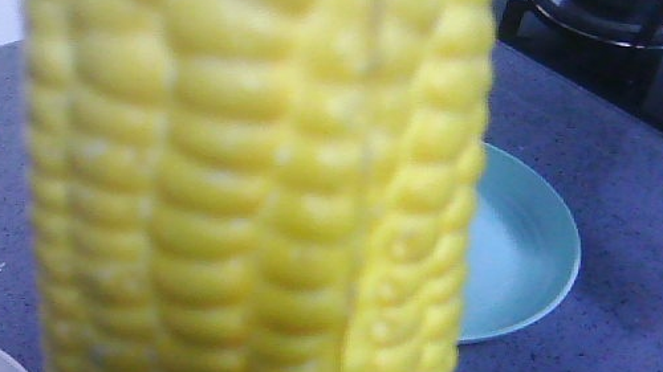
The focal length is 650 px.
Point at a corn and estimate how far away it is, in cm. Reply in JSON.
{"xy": [256, 154], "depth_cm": 5.8}
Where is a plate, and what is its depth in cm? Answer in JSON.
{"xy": [525, 237], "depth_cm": 43.4}
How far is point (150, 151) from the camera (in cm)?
6.0
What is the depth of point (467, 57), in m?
0.06
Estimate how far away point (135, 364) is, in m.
0.07
